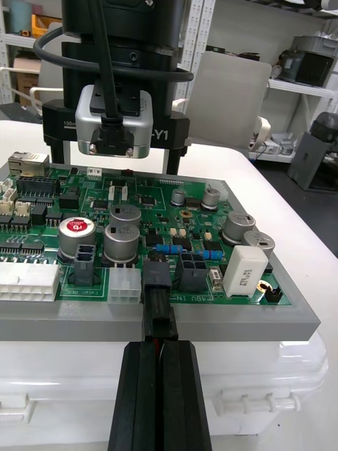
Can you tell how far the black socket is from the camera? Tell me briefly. Somewhere near 122 mm.
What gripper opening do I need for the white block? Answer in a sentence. I'd put it at 16 mm.
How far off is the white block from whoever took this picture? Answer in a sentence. The camera is 123 mm from the white block.
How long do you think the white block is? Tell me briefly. About 25 mm, I think.
